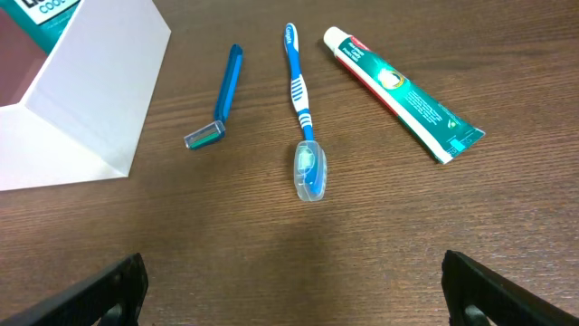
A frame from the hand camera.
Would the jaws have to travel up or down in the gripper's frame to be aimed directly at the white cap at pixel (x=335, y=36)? up
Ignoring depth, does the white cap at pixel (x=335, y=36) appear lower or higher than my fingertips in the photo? higher
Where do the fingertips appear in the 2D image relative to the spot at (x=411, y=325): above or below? above
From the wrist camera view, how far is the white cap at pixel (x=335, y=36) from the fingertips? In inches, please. 8.2
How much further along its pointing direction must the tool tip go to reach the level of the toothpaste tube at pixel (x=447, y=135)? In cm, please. 11.0
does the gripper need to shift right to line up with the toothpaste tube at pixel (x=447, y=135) yep
